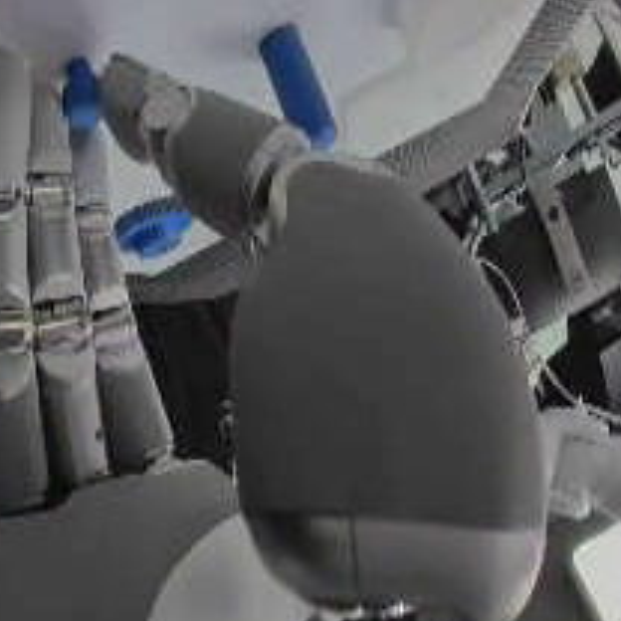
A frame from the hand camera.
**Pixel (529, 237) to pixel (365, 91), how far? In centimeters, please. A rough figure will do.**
128

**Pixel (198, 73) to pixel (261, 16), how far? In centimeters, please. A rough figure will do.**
3

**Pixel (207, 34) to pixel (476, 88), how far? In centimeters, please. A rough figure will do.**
30

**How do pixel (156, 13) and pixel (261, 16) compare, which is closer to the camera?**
pixel (156, 13)

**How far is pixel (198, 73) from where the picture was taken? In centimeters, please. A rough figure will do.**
14

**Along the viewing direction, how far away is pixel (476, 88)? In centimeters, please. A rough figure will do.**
34

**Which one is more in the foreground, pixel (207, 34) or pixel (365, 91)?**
pixel (207, 34)

